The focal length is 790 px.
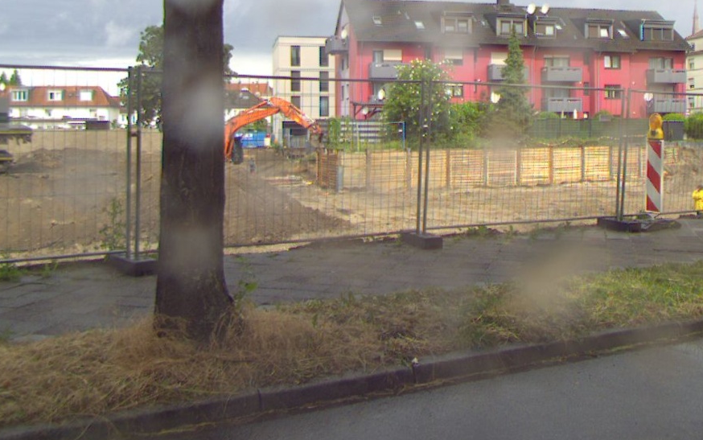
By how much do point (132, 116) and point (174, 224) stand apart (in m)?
3.44

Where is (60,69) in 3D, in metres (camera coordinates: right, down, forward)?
(-2.83, -1.41, 7.73)

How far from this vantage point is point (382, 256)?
28.5ft

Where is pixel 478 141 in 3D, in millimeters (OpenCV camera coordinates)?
(8620, -5045, 52907)

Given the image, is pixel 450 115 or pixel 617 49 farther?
pixel 617 49

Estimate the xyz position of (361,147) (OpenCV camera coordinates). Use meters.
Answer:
(0.65, -4.32, 48.80)

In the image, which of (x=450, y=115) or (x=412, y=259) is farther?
(x=450, y=115)

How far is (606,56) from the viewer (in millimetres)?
74208

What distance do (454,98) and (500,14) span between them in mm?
16112

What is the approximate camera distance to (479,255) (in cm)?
874

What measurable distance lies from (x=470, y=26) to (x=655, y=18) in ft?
64.8

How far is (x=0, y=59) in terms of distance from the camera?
735 centimetres

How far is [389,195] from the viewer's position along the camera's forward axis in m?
41.5

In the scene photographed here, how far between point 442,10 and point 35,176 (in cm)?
4802

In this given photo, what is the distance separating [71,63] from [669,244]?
6.84 metres

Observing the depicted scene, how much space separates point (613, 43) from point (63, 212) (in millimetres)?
58221

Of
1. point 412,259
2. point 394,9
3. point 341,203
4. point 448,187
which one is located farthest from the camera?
point 394,9

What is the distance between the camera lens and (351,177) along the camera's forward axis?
161 feet

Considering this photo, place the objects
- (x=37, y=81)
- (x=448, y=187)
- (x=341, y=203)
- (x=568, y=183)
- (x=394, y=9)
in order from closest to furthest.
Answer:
(x=37, y=81), (x=341, y=203), (x=448, y=187), (x=568, y=183), (x=394, y=9)

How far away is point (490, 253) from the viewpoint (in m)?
8.75

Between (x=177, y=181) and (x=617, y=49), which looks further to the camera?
(x=617, y=49)

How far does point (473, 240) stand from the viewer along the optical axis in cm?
969

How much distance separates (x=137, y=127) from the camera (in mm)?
8211
